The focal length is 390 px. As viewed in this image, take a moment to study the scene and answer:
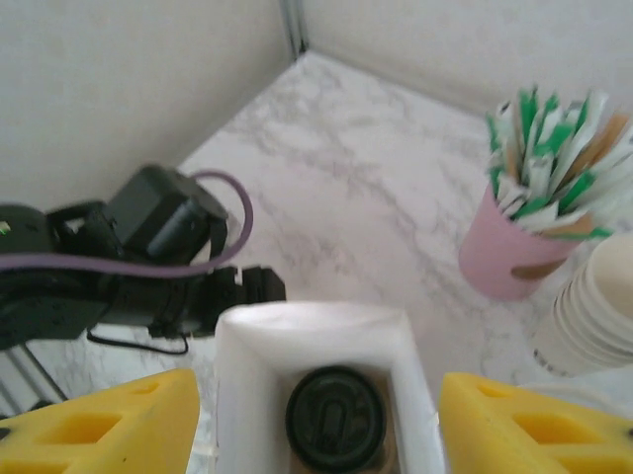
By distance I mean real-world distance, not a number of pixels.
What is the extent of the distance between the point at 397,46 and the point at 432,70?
3.01 inches

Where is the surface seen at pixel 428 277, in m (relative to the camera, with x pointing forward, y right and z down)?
(0.516, 0.148, 0.050)

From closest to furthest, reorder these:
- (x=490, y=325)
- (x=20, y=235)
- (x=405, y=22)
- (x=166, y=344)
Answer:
1. (x=20, y=235)
2. (x=490, y=325)
3. (x=166, y=344)
4. (x=405, y=22)

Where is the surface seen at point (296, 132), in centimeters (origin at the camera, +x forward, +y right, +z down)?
(67.8, -3.5, -18.7)

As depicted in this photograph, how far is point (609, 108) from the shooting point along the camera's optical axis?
0.526 metres

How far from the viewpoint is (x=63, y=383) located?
0.505 meters

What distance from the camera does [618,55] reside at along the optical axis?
18.66 inches

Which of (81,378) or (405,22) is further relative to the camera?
(405,22)

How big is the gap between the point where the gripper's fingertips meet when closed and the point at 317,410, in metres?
0.269

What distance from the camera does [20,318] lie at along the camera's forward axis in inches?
8.43

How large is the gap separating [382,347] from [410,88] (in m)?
0.549

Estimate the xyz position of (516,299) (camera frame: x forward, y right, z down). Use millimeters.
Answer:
(480, 248, 74)

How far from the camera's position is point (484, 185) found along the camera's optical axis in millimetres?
576

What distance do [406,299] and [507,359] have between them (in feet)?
0.440

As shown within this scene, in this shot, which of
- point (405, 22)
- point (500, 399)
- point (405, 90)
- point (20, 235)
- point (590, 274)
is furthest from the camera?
point (405, 90)

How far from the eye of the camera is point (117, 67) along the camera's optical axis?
0.566m

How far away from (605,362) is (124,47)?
693mm

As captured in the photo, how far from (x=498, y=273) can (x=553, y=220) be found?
0.145m

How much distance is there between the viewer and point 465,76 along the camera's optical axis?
635 mm

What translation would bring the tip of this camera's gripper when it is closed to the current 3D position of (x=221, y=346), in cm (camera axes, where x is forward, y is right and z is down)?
(13.8, -5.7, 2.7)

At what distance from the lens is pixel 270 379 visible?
0.337m

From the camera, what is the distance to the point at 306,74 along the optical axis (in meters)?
0.752

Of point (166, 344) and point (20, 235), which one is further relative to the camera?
point (166, 344)

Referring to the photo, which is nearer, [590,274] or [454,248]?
[590,274]

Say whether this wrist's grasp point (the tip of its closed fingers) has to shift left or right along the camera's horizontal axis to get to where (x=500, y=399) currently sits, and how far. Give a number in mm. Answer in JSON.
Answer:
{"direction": "right", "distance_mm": 35}

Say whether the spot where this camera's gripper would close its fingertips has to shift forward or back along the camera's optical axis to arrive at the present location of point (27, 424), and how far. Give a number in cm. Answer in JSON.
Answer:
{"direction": "back", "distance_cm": 2.8}

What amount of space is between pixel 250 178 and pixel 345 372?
0.388 metres
